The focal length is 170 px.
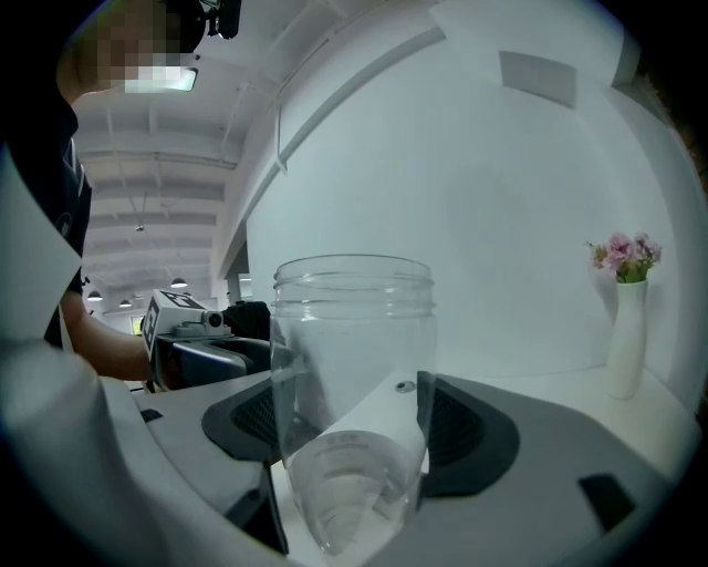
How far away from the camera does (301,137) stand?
0.87m

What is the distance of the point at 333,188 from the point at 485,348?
856 millimetres

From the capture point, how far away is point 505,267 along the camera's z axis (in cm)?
34.4

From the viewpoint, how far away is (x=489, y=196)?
1.143 feet

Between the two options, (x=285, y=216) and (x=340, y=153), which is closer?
(x=340, y=153)

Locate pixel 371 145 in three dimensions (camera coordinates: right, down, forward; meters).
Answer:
(0.065, -0.572, 0.570)

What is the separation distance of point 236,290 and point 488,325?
5.88 meters

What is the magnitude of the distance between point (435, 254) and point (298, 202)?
0.86 meters

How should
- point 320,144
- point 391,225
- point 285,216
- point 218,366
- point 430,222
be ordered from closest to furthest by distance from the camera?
1. point 218,366
2. point 430,222
3. point 391,225
4. point 320,144
5. point 285,216

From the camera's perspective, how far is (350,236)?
2.215 feet

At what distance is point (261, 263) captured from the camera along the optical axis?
1.39 meters

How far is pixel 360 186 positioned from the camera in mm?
623

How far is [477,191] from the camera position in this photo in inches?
14.42

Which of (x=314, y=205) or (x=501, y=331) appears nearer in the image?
(x=501, y=331)

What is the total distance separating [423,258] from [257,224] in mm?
1599

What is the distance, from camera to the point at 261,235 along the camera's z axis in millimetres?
1365

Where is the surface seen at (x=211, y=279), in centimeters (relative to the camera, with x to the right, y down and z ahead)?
(-516.7, -16.7, 491.9)
